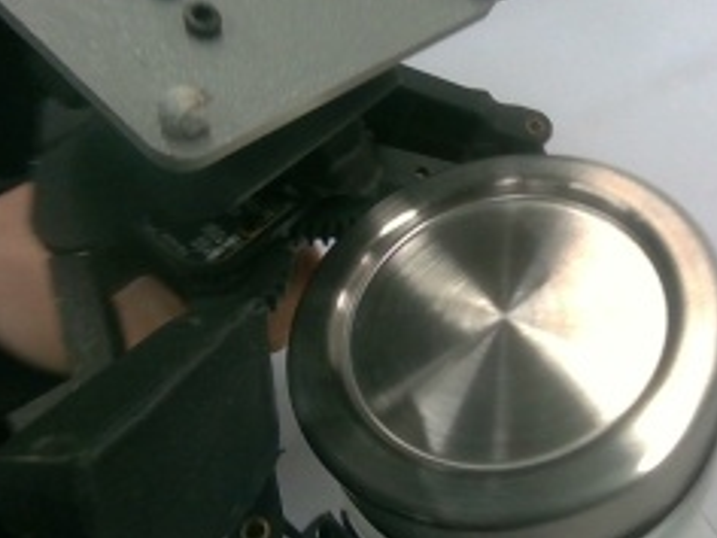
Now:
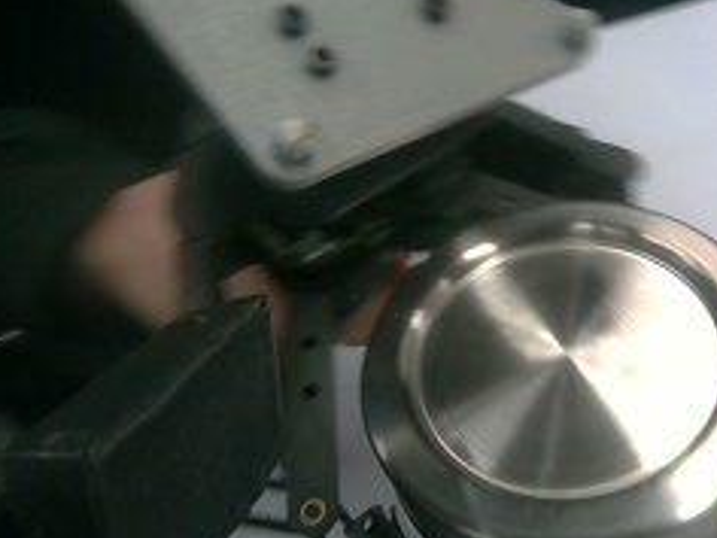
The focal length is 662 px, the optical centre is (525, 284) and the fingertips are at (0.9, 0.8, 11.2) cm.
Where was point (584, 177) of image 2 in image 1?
[497, 143]
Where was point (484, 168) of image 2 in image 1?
[388, 142]
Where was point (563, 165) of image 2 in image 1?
[473, 132]
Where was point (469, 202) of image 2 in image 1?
[378, 178]
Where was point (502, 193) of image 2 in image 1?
[413, 165]
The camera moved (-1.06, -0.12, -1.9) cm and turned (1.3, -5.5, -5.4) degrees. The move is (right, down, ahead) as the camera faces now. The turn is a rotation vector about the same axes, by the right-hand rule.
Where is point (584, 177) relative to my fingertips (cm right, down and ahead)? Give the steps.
Same point in image 1: (497, 143)
Lens distortion: small
Without the rotation = (497, 143) rotated by (-1.3, 5.5, 5.4) degrees = (573, 159)
Disparity in y = 159 - 177 = -18 px
Pixels from centre = 159 - 284 = -125 px
Depth = (focal length * move down - pixels from centre * move ahead) / disparity = (662 * (-0.12) - (-125) * (-1.9)) / (-18) = (-79.44 - 237.5) / (-18) = -316.94 / (-18) = 17.6 cm
Right of the camera = (x - centre x) * depth / focal length = (584 - 525) * 17.6 / 662 = 1.6 cm
Down from the camera = (y - centre y) * depth / focal length = (177 - 284) * 17.6 / 662 = -2.8 cm
From the fingertips = (right, down, depth) - fingertips = (1.6, -2.8, 17.6) - (0.9, 0.8, 11.2) = (0.7, -3.6, 6.4) cm
If I closed now, would that point be between the fingertips? no
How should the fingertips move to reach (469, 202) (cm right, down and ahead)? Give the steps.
Same point in image 1: (378, 178)
Lens distortion: small
Without the rotation = (378, 178) rotated by (-1.3, 5.5, 5.4) degrees = (453, 185)
Disparity in y = 185 - 202 = -17 px
Pixels from centre = 185 - 284 = -99 px
Depth = (focal length * move down - pixels from centre * move ahead) / disparity = (662 * (-0.12) - (-99) * (-1.9)) / (-17) = (-79.44 - 188.1) / (-17) = -267.54 / (-17) = 15.7 cm
Right of the camera = (x - centre x) * depth / focal length = (469 - 525) * 15.7 / 662 = -1.3 cm
Down from the camera = (y - centre y) * depth / focal length = (202 - 284) * 15.7 / 662 = -1.9 cm
From the fingertips = (right, down, depth) - fingertips = (-1.3, -1.9, 15.7) - (0.9, 0.8, 11.2) = (-2.2, -2.7, 4.5) cm
If I closed now, would that point be between the fingertips? no
